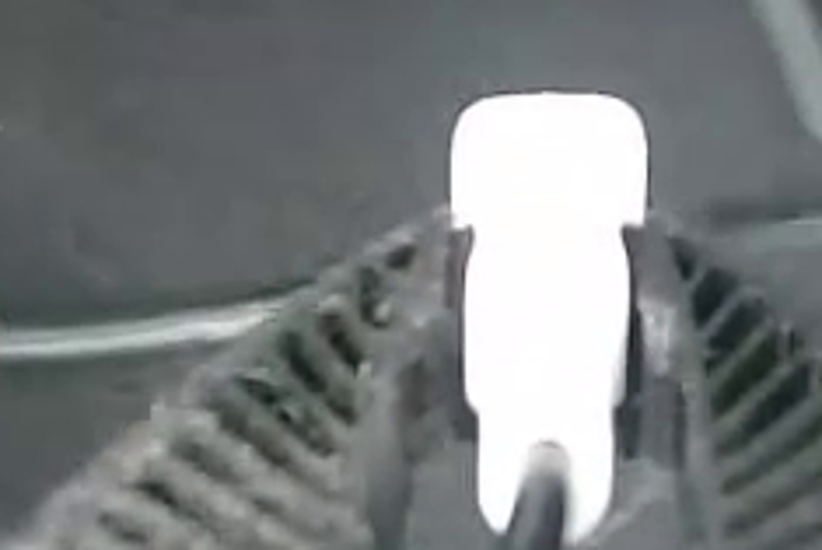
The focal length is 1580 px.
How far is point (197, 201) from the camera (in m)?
0.18
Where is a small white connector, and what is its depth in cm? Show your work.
Position in the image: (554, 211)
Edge pixels: (530, 465), (553, 94)
Apparent size = sqrt((553 - 530)^2 + (465 - 94)^2) = 372 px
Physical size ≈ 3.0 cm
Distance from the camera = focal length * physical size / apparent size = 1580 * 3.0 / 372 = 12.7 cm
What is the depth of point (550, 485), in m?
0.11
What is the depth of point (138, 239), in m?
0.18
